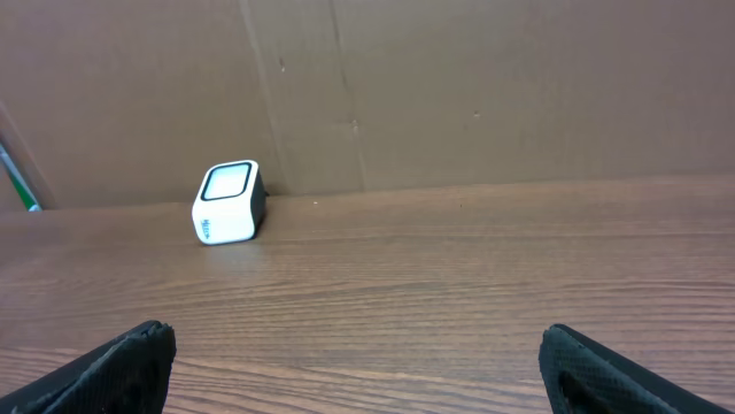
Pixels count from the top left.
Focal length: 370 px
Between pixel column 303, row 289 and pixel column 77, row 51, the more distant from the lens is pixel column 77, row 51.
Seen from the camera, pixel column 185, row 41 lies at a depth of 0.614m.
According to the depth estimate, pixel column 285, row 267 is 0.475m from the camera.
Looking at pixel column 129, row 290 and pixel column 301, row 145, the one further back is pixel column 301, row 145.
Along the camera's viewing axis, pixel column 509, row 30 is 0.500m out.
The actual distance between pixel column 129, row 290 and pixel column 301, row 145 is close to 0.337m.
